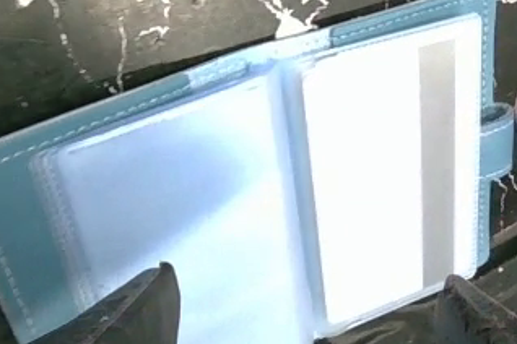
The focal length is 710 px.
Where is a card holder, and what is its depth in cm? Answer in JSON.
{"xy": [283, 171], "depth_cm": 18.8}
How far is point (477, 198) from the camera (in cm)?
23.2
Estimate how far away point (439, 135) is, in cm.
21.1
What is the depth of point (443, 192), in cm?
22.3
